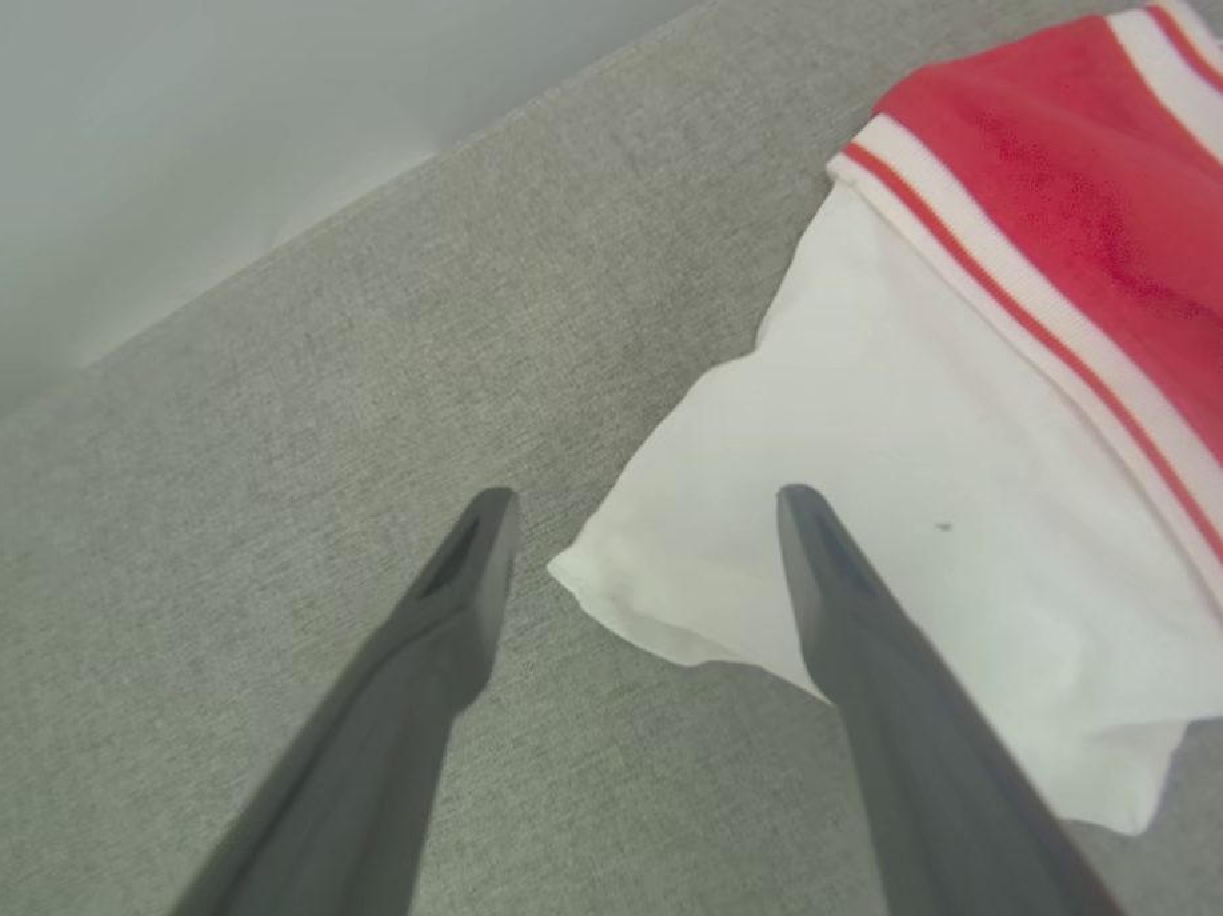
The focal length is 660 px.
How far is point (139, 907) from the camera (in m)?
0.15
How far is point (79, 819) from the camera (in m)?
0.16
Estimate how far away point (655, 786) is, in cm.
14.5
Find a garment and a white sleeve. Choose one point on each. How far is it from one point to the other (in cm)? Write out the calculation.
Garment: at (1183, 378), depth ≈ 13.9 cm
White sleeve: at (886, 408), depth ≈ 15.2 cm
Gap in the image plane ≈ 6.3 cm
Depth gap = 15.2 − 13.9 = 1.3 cm
Straight-line distance = √(gap in the image plane² + depth gap²) = √(6.3² + 1.3²) = 6.4 cm
